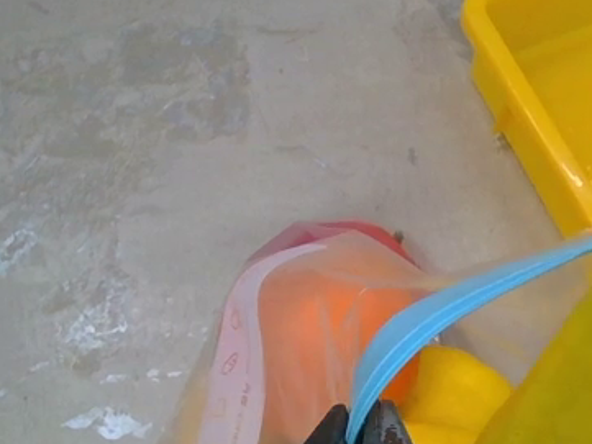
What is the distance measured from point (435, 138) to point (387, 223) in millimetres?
62

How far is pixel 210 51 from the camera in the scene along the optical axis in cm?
44.3

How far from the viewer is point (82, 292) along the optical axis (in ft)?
1.273

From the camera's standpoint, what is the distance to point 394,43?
441 mm

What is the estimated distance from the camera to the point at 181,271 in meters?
0.390

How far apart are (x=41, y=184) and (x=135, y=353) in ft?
0.363

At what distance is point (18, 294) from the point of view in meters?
0.390

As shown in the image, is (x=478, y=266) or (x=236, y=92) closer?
(x=478, y=266)

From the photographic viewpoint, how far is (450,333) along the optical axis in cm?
37.1

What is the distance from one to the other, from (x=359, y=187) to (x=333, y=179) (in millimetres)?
16

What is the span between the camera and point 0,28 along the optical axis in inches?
17.85

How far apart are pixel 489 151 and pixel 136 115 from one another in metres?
0.204

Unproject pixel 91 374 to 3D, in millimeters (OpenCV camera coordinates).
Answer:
(-103, 78, 371)

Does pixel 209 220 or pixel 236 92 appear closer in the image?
pixel 209 220

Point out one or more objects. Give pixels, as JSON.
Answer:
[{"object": "clear bag", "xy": [246, 354]}, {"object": "blue zipper", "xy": [517, 280]}]

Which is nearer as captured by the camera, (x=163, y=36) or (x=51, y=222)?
(x=51, y=222)

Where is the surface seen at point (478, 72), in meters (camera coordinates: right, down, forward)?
(0.106, -0.086, 0.407)

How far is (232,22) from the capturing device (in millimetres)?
450
